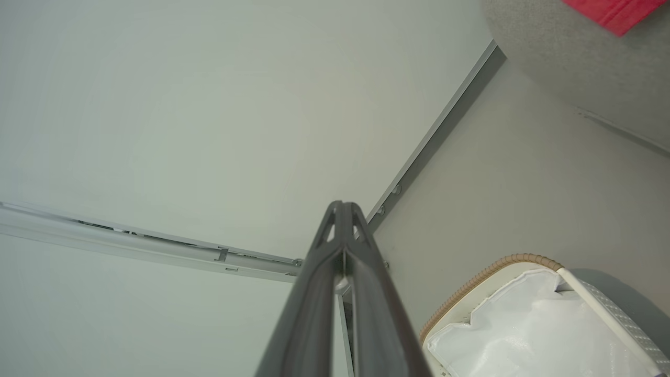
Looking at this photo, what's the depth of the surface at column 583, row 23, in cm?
16.9
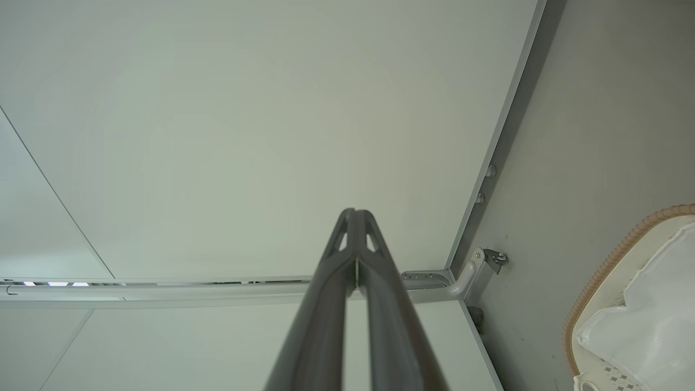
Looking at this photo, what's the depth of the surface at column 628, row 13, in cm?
37.7
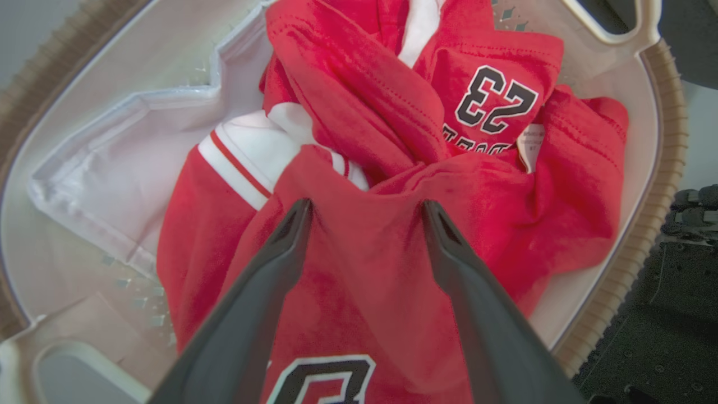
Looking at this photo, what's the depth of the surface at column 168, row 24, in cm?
12.0
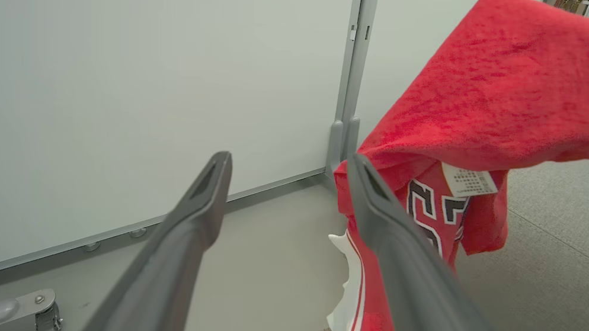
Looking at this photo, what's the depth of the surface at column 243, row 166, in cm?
70.5
